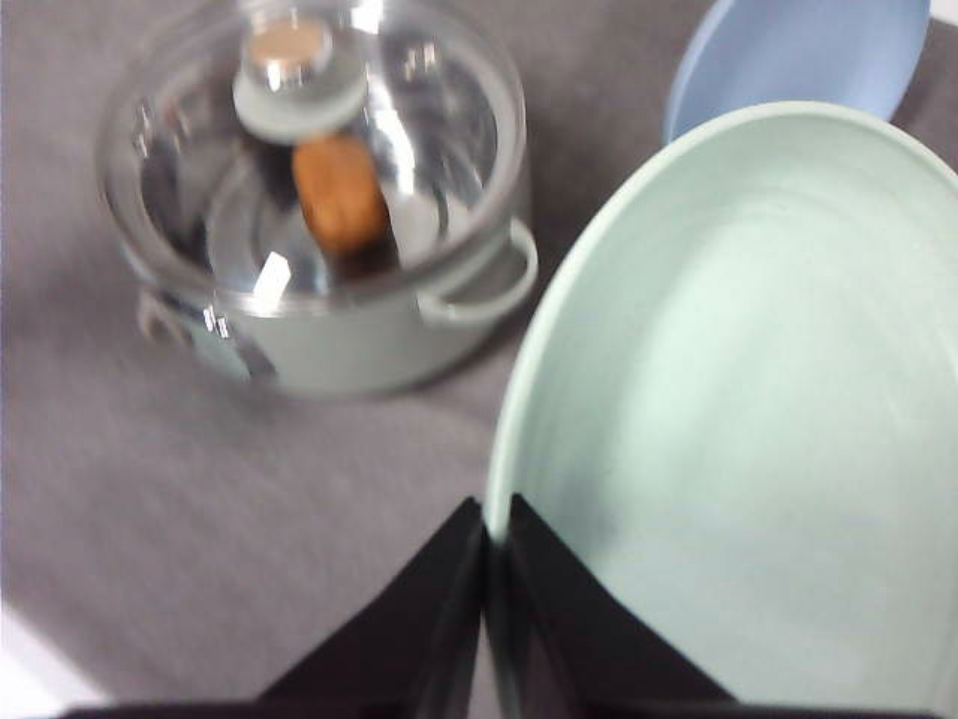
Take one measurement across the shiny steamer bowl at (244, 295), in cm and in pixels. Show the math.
Real size ≈ 22.6 cm
Opposite edges: (111, 211), (527, 176)
Size in pixels = √((527 − 111)² + (211 − 176)²) = 417 px
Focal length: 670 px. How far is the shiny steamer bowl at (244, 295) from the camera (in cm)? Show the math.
Depth = focal length × real size / size in pixels = 670 × 22.6 / 417 = 36.3 cm
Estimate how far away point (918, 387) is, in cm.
18.0
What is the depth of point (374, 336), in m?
0.362
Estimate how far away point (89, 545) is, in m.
0.422
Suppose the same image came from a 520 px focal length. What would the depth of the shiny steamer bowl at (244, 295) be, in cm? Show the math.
Depth = focal length × real size / size in pixels = 520 × 22.6 / 417 = 28.2 cm
